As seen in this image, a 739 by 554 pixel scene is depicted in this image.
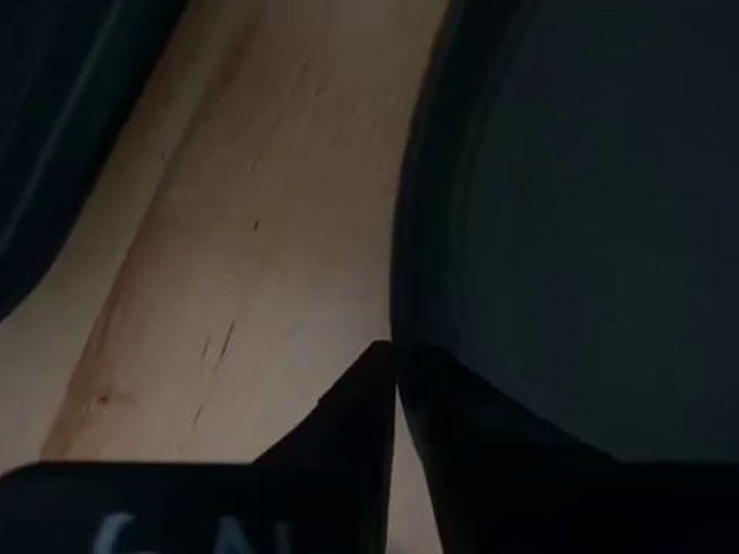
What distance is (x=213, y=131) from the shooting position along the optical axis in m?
0.109

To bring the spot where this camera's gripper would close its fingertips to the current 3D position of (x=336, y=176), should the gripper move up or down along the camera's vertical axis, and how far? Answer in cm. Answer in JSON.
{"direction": "up", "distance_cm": 4.4}

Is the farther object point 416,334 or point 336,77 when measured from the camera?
point 416,334

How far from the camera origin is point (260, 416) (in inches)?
5.42

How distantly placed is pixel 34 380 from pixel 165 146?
0.067 metres

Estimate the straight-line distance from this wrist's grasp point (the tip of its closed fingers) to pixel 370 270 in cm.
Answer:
3.0

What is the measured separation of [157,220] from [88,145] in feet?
0.069

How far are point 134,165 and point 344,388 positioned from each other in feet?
0.228

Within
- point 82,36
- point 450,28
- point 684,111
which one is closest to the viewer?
point 82,36

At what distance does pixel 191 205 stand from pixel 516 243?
85mm

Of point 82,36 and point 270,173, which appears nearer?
point 82,36

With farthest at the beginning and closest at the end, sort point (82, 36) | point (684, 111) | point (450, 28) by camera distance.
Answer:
point (684, 111), point (450, 28), point (82, 36)

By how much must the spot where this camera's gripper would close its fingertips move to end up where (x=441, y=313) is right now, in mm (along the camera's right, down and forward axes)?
(11, -10, 29)

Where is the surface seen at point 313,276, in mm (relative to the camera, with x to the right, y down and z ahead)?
(-14, 0, 126)

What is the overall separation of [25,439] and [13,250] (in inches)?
2.16

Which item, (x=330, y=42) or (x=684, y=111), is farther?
(x=684, y=111)

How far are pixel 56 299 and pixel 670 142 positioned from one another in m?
0.160

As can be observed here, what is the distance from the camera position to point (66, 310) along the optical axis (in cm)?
11.6

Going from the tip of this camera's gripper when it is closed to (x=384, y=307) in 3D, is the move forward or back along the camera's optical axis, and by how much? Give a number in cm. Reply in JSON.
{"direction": "forward", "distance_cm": 2.4}

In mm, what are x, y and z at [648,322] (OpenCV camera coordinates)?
(87, 14, 155)

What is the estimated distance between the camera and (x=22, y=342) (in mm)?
116

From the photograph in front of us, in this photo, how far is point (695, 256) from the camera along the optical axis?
0.148 m

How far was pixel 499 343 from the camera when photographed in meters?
0.146

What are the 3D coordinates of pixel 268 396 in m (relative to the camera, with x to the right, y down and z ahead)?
(-0.028, 0.033, 0.136)

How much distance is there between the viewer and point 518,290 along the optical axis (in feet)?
0.468

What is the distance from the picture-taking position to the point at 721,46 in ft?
0.404

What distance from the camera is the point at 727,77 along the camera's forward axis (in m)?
0.127
